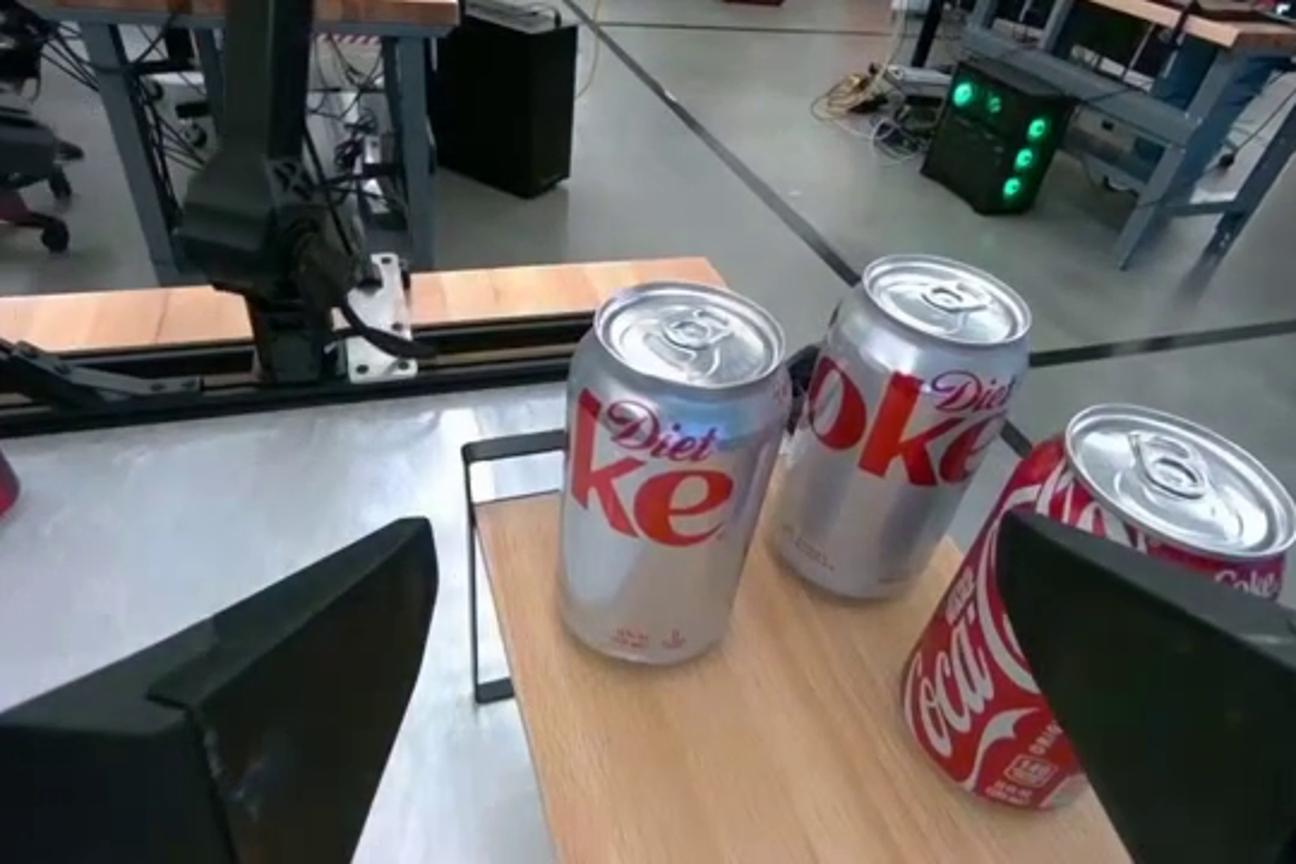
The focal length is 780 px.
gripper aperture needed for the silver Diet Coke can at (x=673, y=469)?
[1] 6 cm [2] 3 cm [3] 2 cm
1

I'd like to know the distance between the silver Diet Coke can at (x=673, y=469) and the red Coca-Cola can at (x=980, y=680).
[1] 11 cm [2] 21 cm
1

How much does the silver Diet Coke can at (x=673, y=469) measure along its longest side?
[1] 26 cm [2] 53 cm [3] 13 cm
3

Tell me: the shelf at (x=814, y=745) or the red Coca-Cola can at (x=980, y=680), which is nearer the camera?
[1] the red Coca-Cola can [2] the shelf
1

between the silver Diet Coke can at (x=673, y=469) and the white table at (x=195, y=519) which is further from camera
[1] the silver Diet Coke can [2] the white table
2

